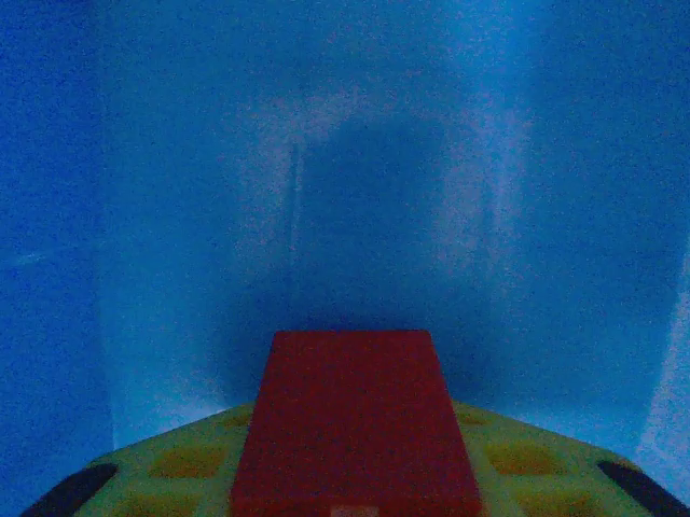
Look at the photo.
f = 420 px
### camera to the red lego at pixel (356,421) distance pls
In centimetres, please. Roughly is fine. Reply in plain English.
Estimated at 6 centimetres.

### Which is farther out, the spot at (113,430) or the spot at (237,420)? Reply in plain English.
The spot at (113,430) is the more distant one.

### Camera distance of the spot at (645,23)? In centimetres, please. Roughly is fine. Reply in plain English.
Somewhere near 8 centimetres.

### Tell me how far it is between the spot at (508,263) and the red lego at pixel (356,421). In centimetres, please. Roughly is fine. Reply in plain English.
Roughly 5 centimetres in a straight line.

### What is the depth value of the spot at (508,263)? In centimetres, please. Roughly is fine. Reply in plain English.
I'd estimate 9 centimetres.

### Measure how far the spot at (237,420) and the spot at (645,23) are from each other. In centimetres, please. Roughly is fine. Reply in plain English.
Straight line: 11 centimetres.

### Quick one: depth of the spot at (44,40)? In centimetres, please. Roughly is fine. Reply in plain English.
Depth: 7 centimetres.

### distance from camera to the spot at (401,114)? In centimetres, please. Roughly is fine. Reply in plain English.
About 8 centimetres.

